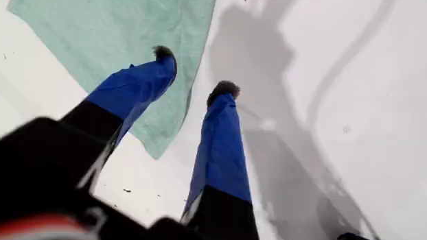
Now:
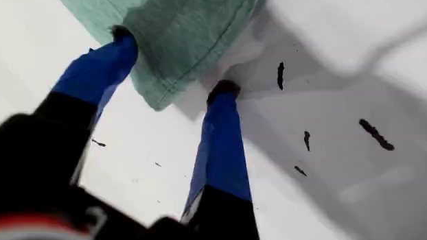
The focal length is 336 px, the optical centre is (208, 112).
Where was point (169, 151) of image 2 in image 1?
[169, 184]
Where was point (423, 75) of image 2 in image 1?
[266, 124]
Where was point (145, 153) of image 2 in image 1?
[155, 189]
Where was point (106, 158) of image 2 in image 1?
[130, 199]
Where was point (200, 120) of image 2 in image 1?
[185, 160]
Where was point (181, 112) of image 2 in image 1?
[176, 158]
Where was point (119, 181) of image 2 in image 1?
[136, 216]
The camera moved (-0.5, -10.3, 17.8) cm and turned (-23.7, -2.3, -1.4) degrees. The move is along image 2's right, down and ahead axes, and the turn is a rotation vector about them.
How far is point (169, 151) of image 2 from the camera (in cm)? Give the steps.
Match in image 1: (169, 184)
Lens distortion: small
Without the rotation = (169, 184) rotated by (23.7, 2.3, 1.4) degrees = (183, 42)
Parallax in y = 42 - 151 = -109 px
Pixels from centre = 42 - 112 = -70 px
Depth = (focal length * move down - pixels from centre * move ahead) / parallax = (336 * (-10.3) - (-70) * 17.8) / (-109) = (-3460.8 - (-1246)) / (-109) = -2214.8 / (-109) = 20.3 cm
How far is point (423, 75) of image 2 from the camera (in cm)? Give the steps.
Match in image 1: (266, 124)
Lens distortion: small
Without the rotation = (266, 124) rotated by (23.7, 2.3, 1.4) degrees = (287, -20)
Parallax in x = 287 - 423 = -136 px
Pixels from centre = 287 - 208 = 79 px
Depth = (focal length * move right - pixels from centre * move ahead) / parallax = (336 * (-0.5) - 79 * 17.8) / (-136) = (-168 - 1406.2) / (-136) = -1574.2 / (-136) = 11.6 cm
